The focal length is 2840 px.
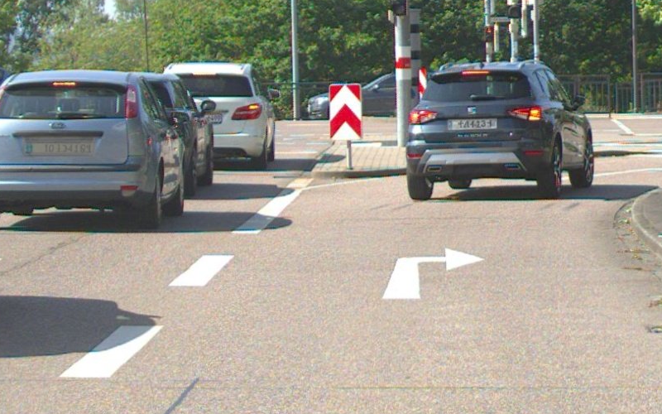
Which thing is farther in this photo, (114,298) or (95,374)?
(114,298)

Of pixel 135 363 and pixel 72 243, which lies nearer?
pixel 135 363

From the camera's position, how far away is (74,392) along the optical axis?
13.4m

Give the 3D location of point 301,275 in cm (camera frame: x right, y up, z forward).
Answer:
(-21, -49, 2043)

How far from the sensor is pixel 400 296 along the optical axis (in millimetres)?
18914

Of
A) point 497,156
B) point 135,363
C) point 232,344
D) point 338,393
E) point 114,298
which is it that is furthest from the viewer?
point 497,156

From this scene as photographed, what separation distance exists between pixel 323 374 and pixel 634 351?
6.49 feet

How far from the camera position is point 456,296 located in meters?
18.9

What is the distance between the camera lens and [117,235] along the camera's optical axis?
2556 cm

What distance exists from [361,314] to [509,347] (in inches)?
83.7

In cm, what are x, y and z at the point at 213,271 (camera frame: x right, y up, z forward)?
(-87, -47, 2113)

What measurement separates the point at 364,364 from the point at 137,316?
10.0ft

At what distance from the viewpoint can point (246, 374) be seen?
1425 cm

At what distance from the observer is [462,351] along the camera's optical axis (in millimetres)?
15300

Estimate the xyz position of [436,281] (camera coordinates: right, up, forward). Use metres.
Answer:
(0.74, -0.52, 20.07)

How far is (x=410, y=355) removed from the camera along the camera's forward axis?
15.1 meters

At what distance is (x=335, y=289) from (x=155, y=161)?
6913mm

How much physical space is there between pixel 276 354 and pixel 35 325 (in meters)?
2.31

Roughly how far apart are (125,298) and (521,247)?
19.1 feet

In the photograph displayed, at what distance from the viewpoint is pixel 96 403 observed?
13.0 m

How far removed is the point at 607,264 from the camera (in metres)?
21.6

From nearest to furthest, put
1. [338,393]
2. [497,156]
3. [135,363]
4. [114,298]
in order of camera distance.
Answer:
[338,393] < [135,363] < [114,298] < [497,156]
